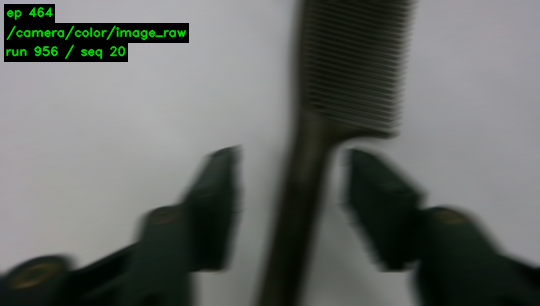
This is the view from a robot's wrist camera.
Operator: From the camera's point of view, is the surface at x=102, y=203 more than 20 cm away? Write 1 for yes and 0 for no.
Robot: 0
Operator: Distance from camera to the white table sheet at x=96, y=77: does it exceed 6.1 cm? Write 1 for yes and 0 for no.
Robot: 1
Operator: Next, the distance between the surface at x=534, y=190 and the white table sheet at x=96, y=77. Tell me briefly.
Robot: Roughly 21.6 cm in a straight line.
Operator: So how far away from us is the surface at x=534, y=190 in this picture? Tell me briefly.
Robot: Roughly 12.9 cm from the viewpoint.
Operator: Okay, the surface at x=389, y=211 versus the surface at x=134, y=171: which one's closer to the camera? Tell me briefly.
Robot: The surface at x=389, y=211 sits closer.
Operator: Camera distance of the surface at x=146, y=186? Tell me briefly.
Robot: 13.3 cm, roughly.
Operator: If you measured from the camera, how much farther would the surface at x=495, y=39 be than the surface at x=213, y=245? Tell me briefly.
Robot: The surface at x=495, y=39 sits 5.9 cm further back.
